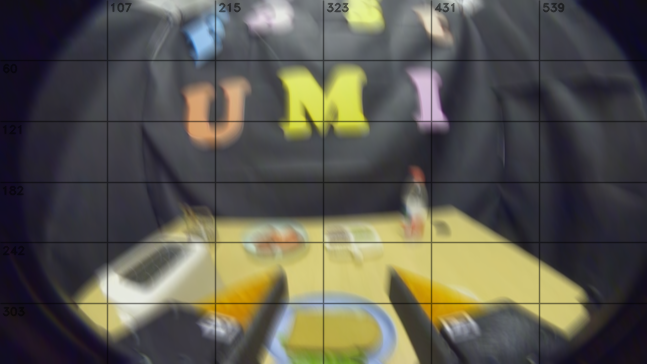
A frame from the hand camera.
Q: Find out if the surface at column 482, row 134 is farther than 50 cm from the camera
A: yes
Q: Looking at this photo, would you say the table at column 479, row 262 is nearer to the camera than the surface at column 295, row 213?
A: yes
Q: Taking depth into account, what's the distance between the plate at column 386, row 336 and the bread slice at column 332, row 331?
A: 8.5 cm
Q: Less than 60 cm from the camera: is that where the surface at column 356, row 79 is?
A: no
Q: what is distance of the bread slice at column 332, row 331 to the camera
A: 25.5 cm
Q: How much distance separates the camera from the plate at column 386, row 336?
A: 23.6 cm
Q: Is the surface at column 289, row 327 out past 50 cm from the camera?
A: no
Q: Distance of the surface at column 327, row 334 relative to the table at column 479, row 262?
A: 41.6 cm
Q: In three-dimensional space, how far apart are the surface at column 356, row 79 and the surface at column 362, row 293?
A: 89.2 cm
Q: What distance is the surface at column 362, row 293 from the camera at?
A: 38.5 cm
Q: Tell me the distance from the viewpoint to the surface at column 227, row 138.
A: 86.8 cm
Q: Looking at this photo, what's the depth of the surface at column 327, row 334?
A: 24.9 cm
